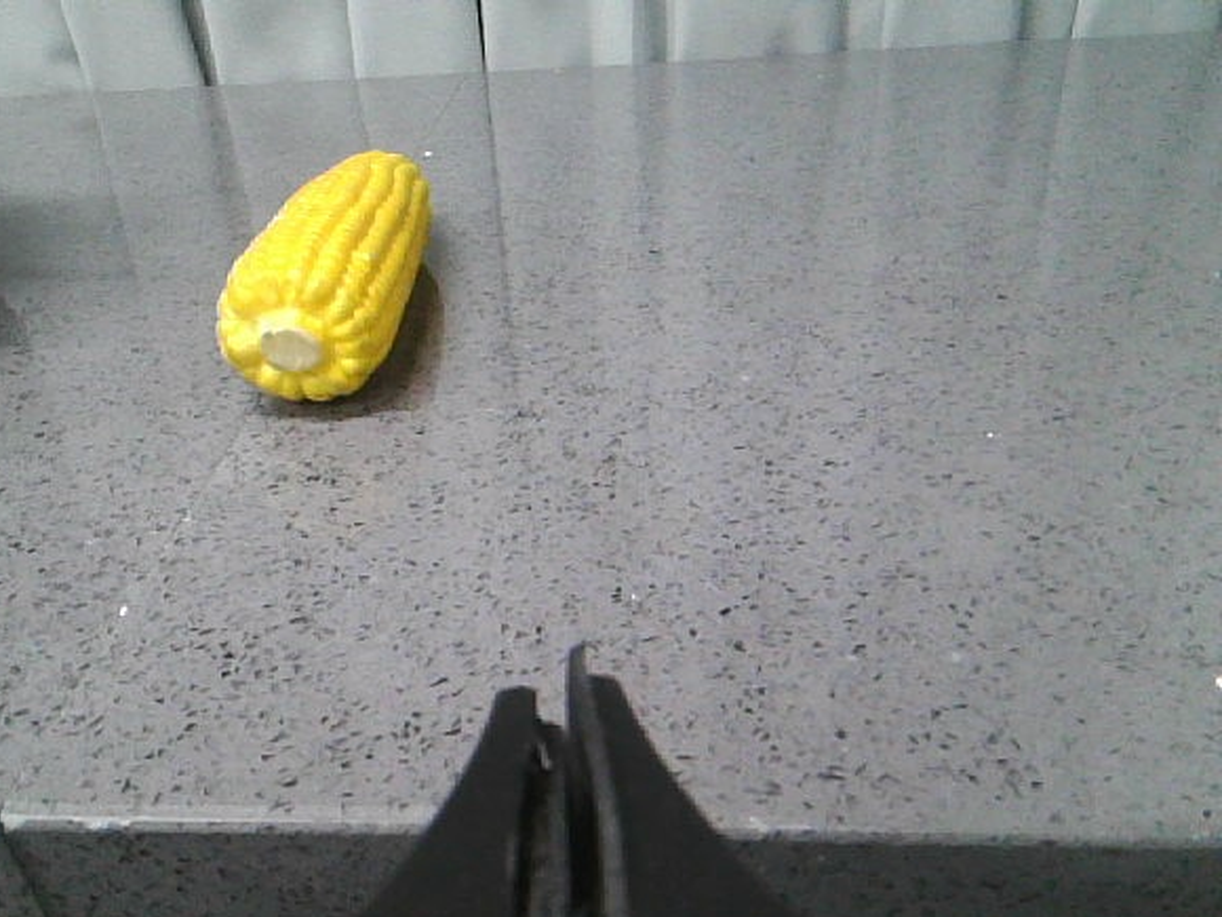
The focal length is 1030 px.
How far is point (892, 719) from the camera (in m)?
0.20
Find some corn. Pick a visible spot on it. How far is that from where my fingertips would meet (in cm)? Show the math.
Where the fingertips would meet: at (567, 766), depth ≈ 11.7 cm
Corn: at (317, 294), depth ≈ 29.3 cm
Forward = object depth - fingertip depth = 29.3 - 11.7 = 17.6 cm
Right of the fingertips ≈ -6.6 cm
Down from the fingertips ≈ -8.5 cm
Straight-line distance = sqrt(forward^2 + right^2 + down^2) = sqrt(17.6^2 + (-6.6)^2 + (-8.5)^2) = 20.6 cm
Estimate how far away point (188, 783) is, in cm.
19.6
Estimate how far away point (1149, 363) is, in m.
0.31
